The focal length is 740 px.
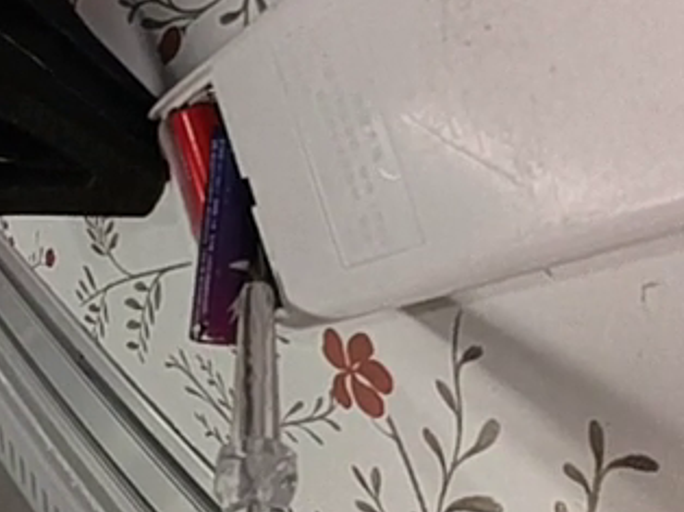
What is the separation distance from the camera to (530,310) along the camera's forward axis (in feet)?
0.38

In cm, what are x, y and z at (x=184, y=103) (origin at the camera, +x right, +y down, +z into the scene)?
(-3.1, -3.0, 14.3)

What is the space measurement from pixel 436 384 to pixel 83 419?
0.521ft

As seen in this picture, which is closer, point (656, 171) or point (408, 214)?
point (656, 171)

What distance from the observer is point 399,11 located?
9.8 centimetres

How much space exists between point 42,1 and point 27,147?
3.3 centimetres

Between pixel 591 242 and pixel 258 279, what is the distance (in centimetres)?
6.7

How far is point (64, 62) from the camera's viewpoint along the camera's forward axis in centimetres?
14.9

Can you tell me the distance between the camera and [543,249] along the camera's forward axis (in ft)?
0.30

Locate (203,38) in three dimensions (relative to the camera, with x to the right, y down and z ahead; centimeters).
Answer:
(-3.0, -4.8, 15.7)

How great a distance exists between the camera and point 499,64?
90 mm

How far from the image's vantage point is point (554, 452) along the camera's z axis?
11.8 cm

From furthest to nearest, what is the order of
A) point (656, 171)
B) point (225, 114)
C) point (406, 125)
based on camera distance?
point (225, 114) → point (406, 125) → point (656, 171)

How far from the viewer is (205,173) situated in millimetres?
142

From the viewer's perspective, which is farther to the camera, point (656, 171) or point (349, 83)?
point (349, 83)

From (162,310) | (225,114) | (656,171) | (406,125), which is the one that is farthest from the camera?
(162,310)

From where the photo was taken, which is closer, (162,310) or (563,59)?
(563,59)

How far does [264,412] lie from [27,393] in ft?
0.67

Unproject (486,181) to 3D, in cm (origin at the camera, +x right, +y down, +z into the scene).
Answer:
(1.9, -1.0, 9.5)

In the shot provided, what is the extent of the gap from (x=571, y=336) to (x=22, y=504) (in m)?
0.30

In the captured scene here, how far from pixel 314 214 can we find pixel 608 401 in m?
0.06

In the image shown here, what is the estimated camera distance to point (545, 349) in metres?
0.12

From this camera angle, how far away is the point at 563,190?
88 mm
